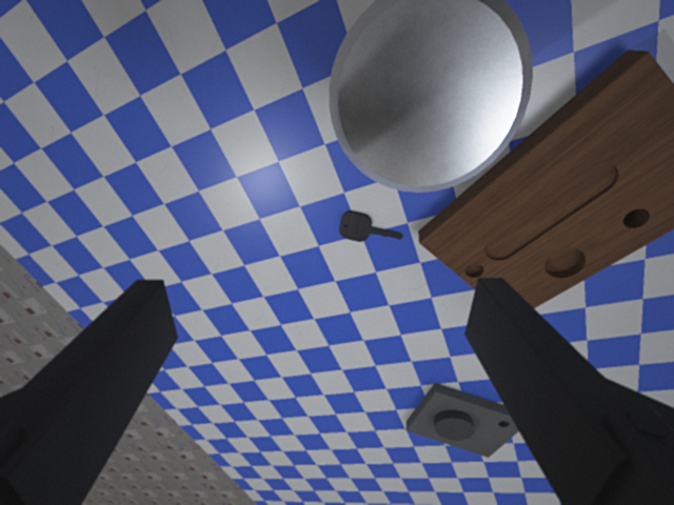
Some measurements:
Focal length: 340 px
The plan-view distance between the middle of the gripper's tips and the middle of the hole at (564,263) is 16.2 centimetres.
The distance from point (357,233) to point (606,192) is 16.8 centimetres.
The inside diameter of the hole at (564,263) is 2.6 centimetres.
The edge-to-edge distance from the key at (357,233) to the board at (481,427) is 18.4 centimetres.
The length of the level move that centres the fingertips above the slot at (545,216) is 12.6 centimetres.
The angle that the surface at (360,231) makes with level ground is 0°.
